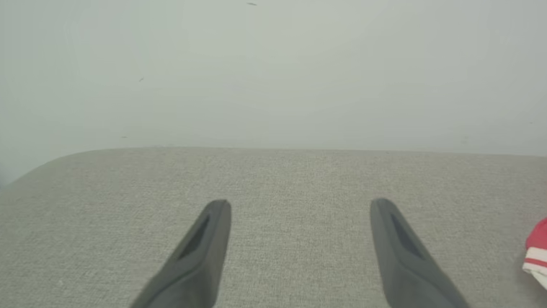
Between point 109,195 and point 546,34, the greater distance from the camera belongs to point 546,34.
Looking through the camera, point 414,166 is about 15.8 inches away.
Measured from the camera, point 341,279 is 9.6 inches away.
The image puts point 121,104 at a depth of 27.4 inches.
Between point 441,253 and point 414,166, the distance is 6.2 inches.
